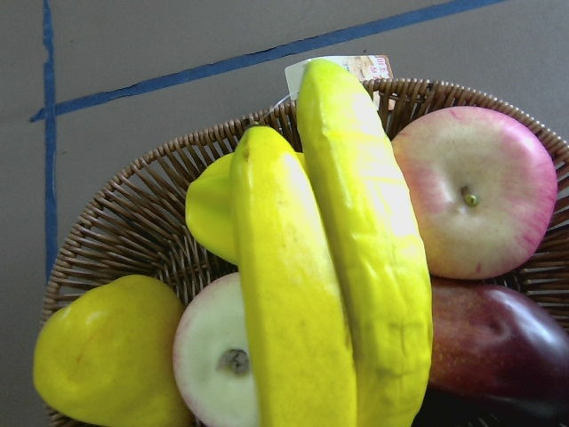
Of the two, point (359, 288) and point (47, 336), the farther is point (47, 336).
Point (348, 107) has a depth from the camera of 18 centimeters.
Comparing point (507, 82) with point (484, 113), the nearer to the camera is point (484, 113).
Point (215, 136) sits 24 centimeters from the camera.
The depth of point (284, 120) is 24 centimeters.
